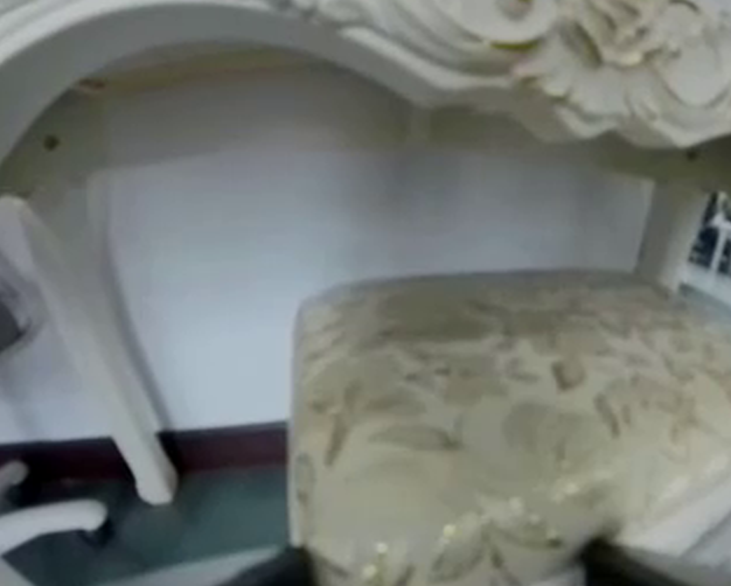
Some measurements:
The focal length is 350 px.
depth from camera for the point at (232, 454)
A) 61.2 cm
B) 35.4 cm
A
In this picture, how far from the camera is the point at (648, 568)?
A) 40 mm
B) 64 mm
A
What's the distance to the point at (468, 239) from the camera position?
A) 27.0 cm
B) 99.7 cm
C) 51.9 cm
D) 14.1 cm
C
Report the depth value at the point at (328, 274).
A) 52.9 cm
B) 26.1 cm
A
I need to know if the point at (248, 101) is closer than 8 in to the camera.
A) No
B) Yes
A
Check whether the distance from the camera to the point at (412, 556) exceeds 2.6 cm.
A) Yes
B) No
A
